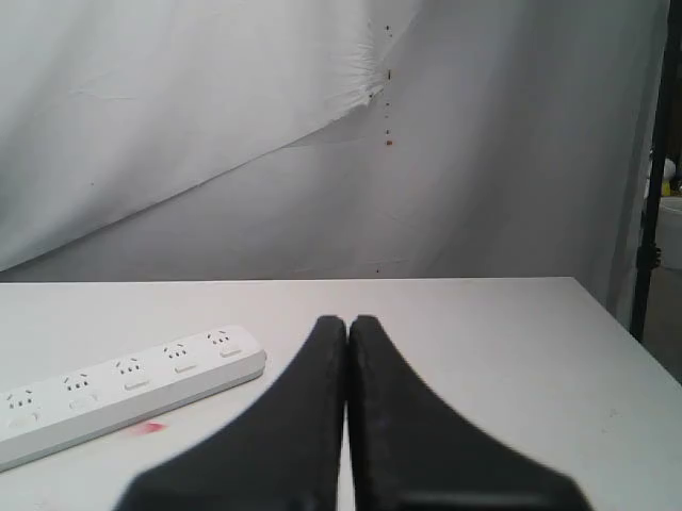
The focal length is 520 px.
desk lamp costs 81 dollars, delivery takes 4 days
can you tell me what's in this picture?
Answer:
a white power strip lies on a white table in front of a hanging pale sheet, with dark gripper fingers reaching in from the bottom.
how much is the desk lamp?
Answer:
81 dollars
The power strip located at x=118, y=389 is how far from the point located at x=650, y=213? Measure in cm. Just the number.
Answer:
85.2
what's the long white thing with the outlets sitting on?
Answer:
a white table
